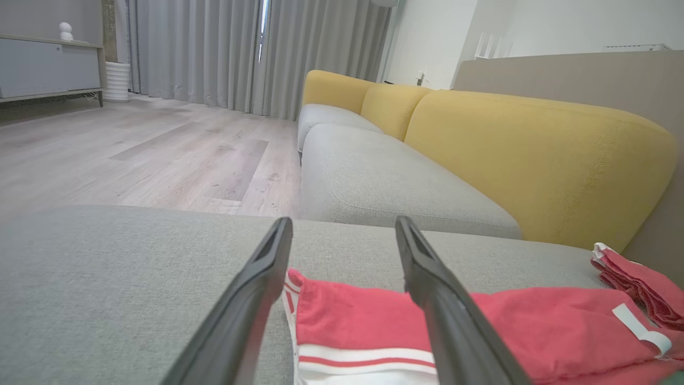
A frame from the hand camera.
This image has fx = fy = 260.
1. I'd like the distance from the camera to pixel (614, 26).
1.040 m from the camera.
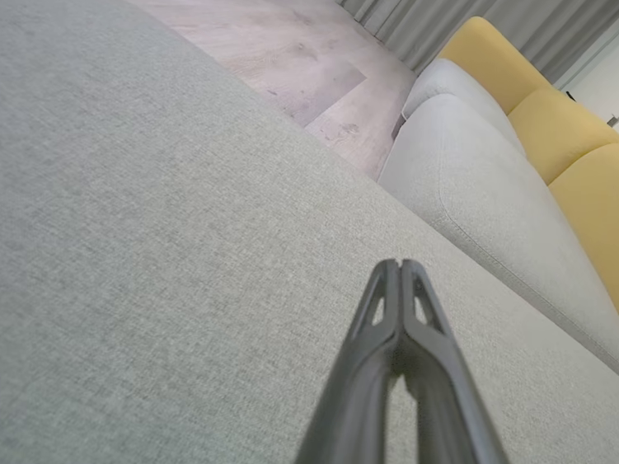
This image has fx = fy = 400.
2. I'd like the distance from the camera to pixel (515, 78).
2.388 m from the camera.
